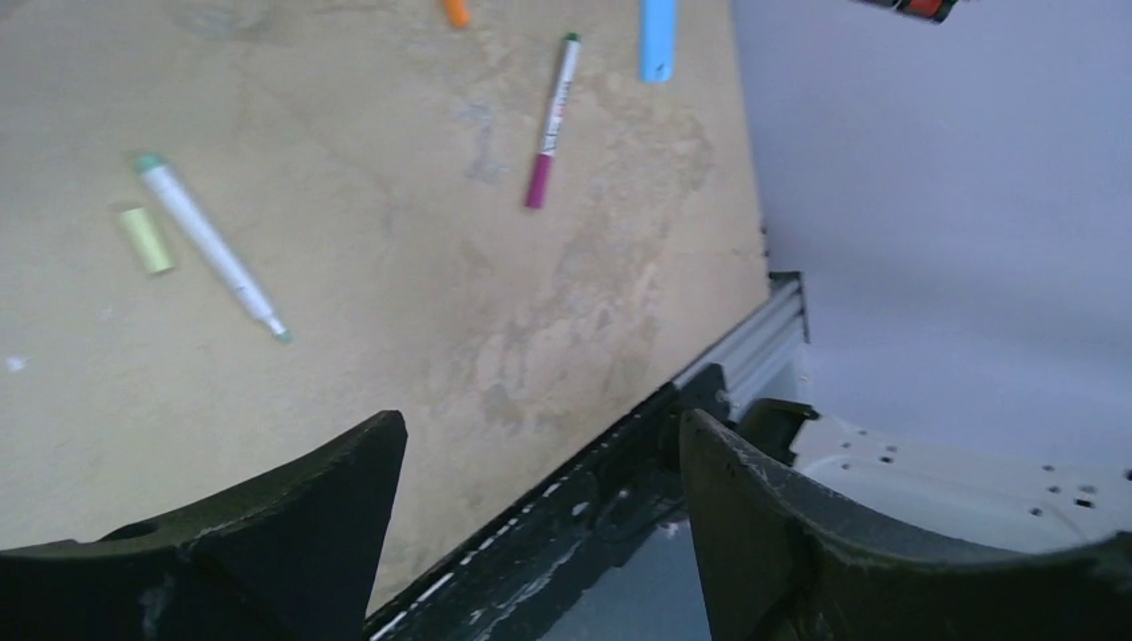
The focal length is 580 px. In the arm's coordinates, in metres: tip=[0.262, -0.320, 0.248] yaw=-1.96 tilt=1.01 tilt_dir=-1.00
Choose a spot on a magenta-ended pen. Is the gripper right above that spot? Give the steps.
Magenta-ended pen: pixel (539, 176)
Going straight down, the gripper lands at: (273, 344)
Offset right in the image: about 0.185 m
Offset up in the image: about 0.115 m
Image right, in the arm's axes = (cos(yaw), sin(yaw)) = (cos(-1.96), sin(-1.96)) = (-0.379, -0.925)
Image up, in the arm's axes = (-sin(yaw), cos(yaw)) = (0.925, -0.379)
Move = offset right * image right + offset up * image up = 0.185 * (-0.379, -0.925) + 0.115 * (0.925, -0.379) = (0.036, -0.215) m
New position = tip + move = (0.262, -0.320) + (0.036, -0.215) = (0.298, -0.535) m
Length of the move = sqrt(0.036^2 + (-0.215)^2) = 0.218 m
Lined up (within 0.02 m)? 0.218 >= 0.02, so no
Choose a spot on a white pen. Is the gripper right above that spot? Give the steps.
White pen: pixel (151, 166)
Going straight down, the gripper lands at: (273, 344)
Offset right in the image: about -0.054 m
Offset up in the image: about 0.089 m
Image right, in the arm's axes = (cos(yaw), sin(yaw)) = (cos(-1.96), sin(-1.96)) = (-0.379, -0.925)
Image up, in the arm's axes = (-sin(yaw), cos(yaw)) = (0.925, -0.379)
Move = offset right * image right + offset up * image up = -0.054 * (-0.379, -0.925) + 0.089 * (0.925, -0.379) = (0.103, 0.016) m
New position = tip + move = (0.262, -0.320) + (0.103, 0.016) = (0.365, -0.304) m
Length of the move = sqrt(0.103^2 + 0.016^2) = 0.104 m
Lined up (within 0.02 m)? 0.104 >= 0.02, so no
